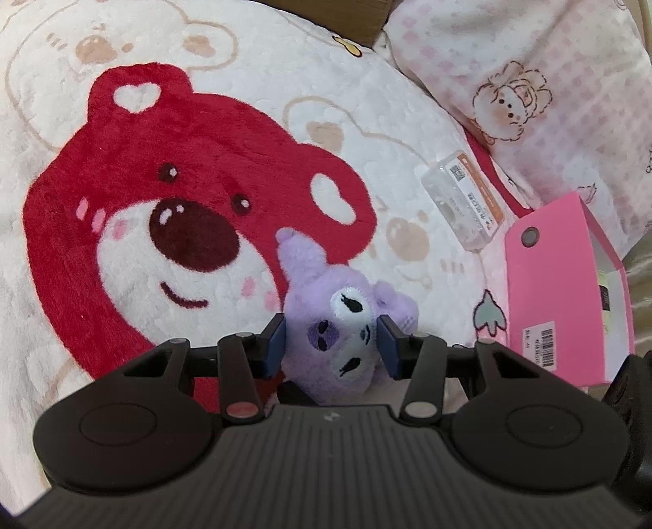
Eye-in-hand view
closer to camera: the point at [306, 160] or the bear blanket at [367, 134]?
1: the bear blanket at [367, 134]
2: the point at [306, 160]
2
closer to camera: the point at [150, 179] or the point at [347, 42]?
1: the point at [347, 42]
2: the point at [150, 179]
2
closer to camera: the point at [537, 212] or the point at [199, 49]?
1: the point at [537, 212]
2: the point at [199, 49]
2
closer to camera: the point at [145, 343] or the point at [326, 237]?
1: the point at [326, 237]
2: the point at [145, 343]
2
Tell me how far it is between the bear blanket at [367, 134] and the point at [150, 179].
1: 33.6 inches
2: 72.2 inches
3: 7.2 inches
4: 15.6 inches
3
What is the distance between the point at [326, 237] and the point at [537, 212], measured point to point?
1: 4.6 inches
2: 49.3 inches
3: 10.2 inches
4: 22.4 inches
3
